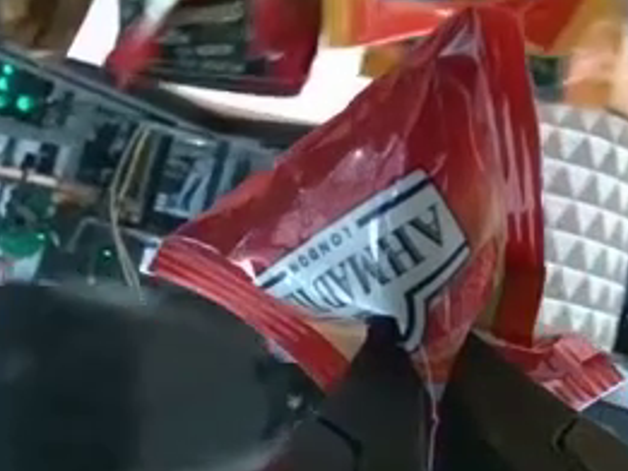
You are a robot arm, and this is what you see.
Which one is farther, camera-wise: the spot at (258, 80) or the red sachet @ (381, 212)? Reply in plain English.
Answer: Looking at the spot at (258, 80) and the red sachet @ (381, 212), the one further back is the spot at (258, 80).
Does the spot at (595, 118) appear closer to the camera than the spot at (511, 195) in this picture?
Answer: no
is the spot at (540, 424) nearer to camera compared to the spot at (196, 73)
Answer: yes
